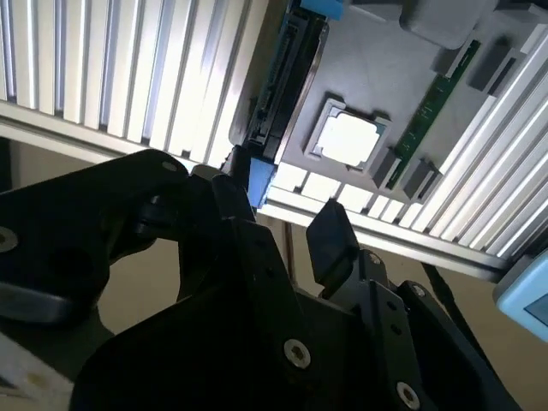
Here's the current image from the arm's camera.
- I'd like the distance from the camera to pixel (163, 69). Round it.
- 29 cm or so.
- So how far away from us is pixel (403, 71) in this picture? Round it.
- Roughly 28 cm.
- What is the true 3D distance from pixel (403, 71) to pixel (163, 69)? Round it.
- 20 cm or so.
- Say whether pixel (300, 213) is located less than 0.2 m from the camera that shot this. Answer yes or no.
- No
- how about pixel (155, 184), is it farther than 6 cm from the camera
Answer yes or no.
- Yes
